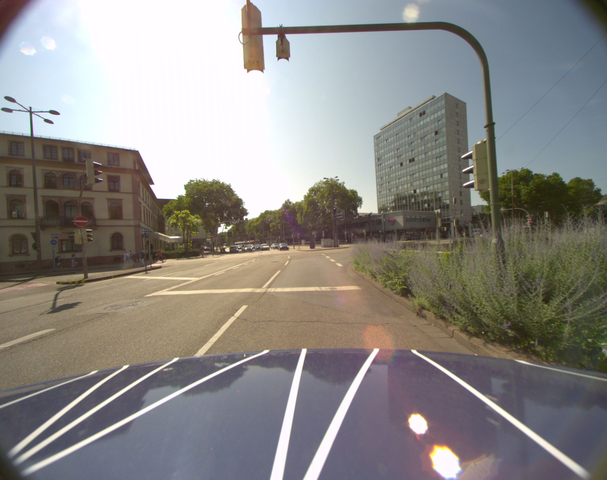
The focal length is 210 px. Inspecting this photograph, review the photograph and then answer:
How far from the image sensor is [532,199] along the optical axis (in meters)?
63.4

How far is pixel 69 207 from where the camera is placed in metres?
27.2

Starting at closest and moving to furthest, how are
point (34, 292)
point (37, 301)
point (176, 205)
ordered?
1. point (37, 301)
2. point (34, 292)
3. point (176, 205)

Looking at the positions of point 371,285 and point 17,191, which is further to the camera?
point 17,191

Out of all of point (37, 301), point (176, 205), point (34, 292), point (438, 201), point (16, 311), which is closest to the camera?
point (16, 311)

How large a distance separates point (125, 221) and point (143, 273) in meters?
19.7

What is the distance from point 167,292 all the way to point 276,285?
13.0ft

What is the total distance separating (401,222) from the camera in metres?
61.0

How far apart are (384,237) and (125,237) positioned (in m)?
62.2

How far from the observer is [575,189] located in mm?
71546

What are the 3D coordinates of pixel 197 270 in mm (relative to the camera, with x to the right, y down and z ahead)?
(-7564, 2006, 15082)

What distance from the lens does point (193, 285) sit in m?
8.85

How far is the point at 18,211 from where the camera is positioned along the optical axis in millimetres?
27299

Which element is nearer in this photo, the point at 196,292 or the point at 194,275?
the point at 196,292

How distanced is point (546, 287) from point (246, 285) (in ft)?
26.2

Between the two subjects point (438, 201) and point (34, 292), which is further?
point (438, 201)

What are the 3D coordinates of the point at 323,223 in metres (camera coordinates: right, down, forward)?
(6.12, -6.29, 70.88)

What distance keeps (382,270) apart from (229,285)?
5888 mm

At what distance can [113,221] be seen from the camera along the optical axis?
2904 centimetres

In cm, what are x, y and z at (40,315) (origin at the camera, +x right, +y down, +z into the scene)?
(-745, 206, 601)

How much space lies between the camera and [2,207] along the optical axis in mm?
24383

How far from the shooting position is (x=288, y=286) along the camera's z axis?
8125 mm

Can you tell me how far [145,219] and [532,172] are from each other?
108 m
